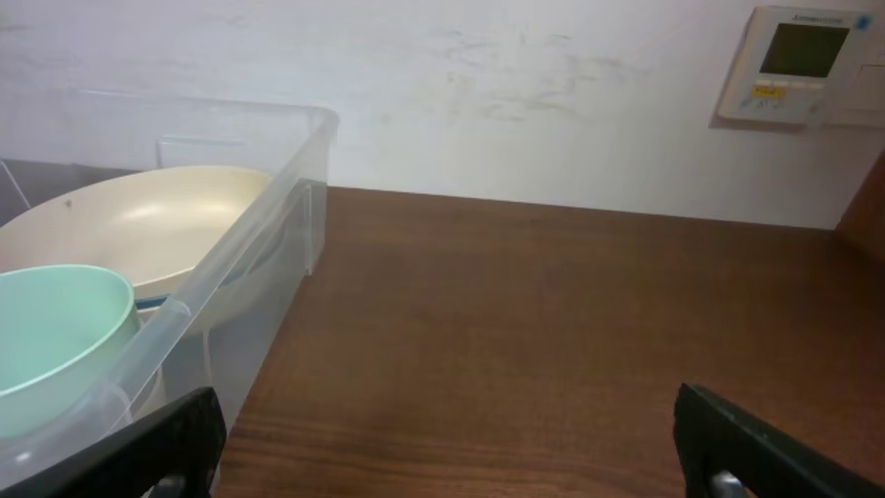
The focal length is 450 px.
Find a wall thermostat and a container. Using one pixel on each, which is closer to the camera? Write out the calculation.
Wall thermostat: pixel (799, 53), depth ≈ 51.8 cm
Container: pixel (201, 345), depth ≈ 22.1 cm
Comparison: 22.1 < 51.8
Answer: container
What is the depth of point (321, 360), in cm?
33.6
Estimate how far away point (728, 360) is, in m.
0.371
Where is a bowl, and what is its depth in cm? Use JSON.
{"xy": [69, 320], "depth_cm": 19.1}
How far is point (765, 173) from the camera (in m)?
0.594
